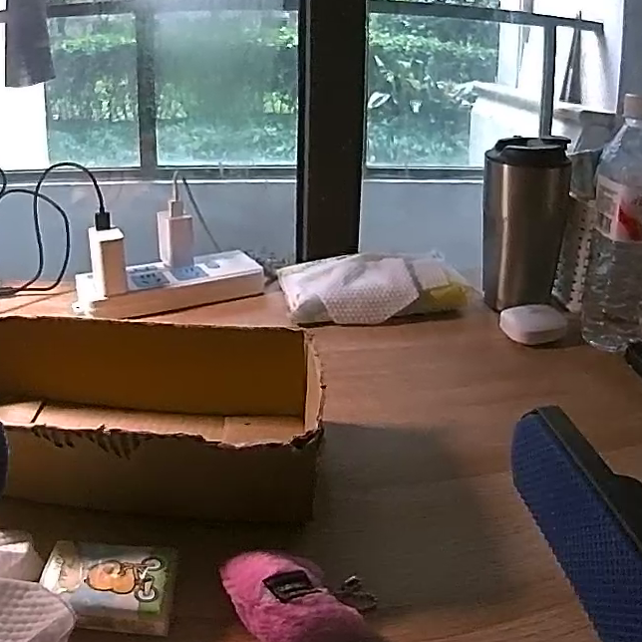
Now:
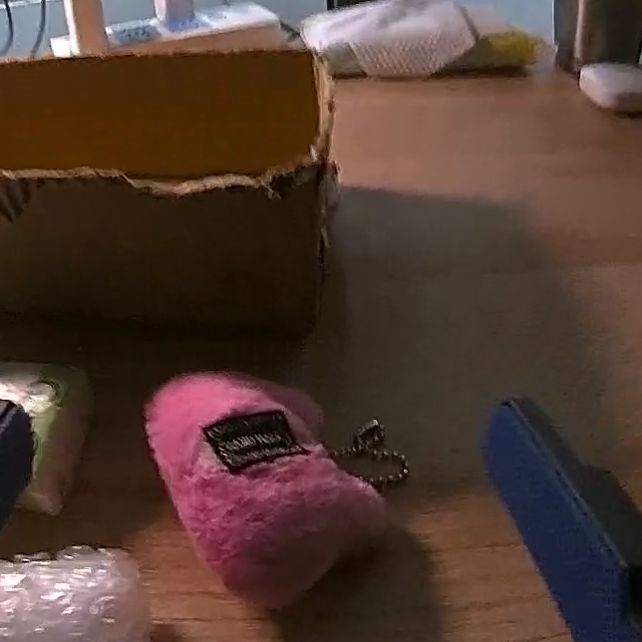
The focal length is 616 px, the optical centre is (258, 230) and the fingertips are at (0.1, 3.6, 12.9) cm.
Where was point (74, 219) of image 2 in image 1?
[164, 459]
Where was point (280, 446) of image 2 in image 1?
[306, 588]
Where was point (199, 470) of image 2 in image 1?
[263, 602]
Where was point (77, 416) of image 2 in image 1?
[172, 577]
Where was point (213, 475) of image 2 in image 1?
[272, 604]
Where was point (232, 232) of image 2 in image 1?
[267, 470]
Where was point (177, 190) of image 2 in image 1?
[235, 445]
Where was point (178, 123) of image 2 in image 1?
[205, 377]
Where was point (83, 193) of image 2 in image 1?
[174, 445]
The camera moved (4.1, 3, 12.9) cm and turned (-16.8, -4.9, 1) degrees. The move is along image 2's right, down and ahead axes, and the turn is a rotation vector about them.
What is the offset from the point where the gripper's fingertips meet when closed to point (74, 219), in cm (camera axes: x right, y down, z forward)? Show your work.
Same point in image 1: (164, 459)
Lens distortion: noticeable, but triangulation still works here
With the camera's turn undone = (164, 459) rotated by (16.8, 4.9, -1) degrees = (224, 269)
Shift in x = 224 - 74 = 150 px
Pixels from centre = 224 - 258 = -34 px
Depth = (focal length * move right - pixels from centre * move ahead) / shift = (616 * 4.1 - (-34) * 12.9) / 150 = (2525.6 - (-438.6)) / 150 = 2964.2 / 150 = 19.8 cm
Right of the camera ≈ -6.1 cm
Down from the camera ≈ -0.4 cm
Offset = (right, down, depth) - fingertips = (-6.1, -0.4, 19.8) - (0.1, 3.6, 12.9) = (-6.2, -4.0, 6.9) cm
Would closing now pinch that exact spot? no
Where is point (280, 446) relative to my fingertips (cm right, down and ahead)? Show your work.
Same point in image 1: (306, 588)
Lens distortion: too large to triangulate
Estimated depth ≈ 14.7 cm
Right of the camera ≈ 0.6 cm
Down from the camera ≈ 5.4 cm
Offset = (right, down, depth) - fingertips = (0.6, 5.4, 14.7) - (0.1, 3.6, 12.9) = (0.5, 1.8, 1.8) cm
Would closing now pinch that exact spot? no
